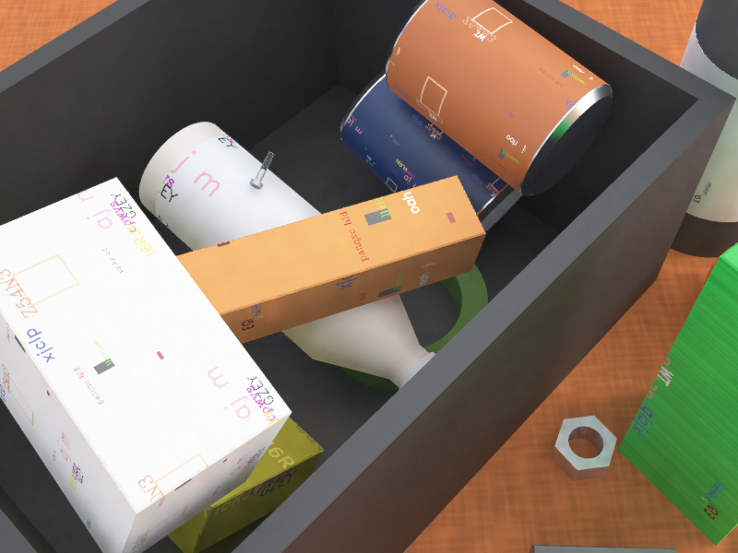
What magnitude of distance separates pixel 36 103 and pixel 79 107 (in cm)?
3.0

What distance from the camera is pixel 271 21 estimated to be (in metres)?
0.61

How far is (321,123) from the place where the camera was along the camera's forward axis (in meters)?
0.69

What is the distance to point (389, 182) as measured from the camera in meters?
0.57

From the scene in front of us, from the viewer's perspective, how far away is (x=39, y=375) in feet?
1.05

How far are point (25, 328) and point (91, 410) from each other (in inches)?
1.53

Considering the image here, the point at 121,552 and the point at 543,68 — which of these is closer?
the point at 121,552

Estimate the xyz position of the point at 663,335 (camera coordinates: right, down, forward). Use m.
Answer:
(0.190, 0.038, 0.584)

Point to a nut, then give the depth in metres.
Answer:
(593,435), 0.536 metres

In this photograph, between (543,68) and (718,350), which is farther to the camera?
(543,68)

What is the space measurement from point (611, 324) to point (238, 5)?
1.029ft

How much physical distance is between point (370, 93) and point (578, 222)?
0.18 m

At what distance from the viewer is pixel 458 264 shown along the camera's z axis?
1.612ft

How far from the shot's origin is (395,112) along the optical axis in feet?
1.80

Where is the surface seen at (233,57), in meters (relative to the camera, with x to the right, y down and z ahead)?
(-0.090, -0.146, 0.602)

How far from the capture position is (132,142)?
1.891 ft

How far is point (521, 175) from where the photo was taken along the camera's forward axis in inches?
18.80

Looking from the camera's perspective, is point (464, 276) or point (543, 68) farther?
point (464, 276)

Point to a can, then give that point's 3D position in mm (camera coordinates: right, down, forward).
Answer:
(497, 89), at (67, -97, 470)
